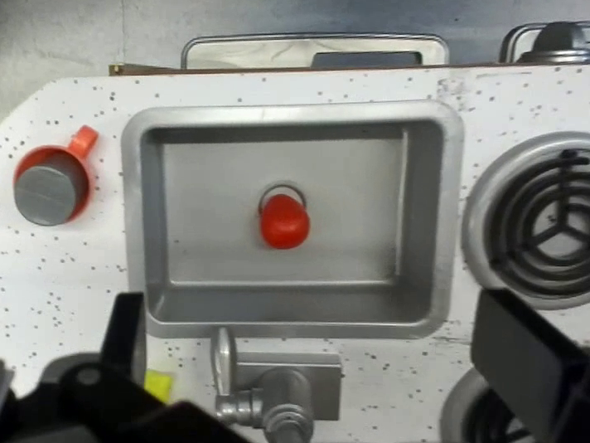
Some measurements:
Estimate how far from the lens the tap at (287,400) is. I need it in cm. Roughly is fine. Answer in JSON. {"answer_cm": 45}
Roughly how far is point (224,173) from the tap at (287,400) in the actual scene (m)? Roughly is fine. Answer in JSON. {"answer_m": 0.20}
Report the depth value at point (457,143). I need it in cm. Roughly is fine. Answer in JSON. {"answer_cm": 46}
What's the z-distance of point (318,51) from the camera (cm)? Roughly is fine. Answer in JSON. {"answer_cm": 56}
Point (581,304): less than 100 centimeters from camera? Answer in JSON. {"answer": true}
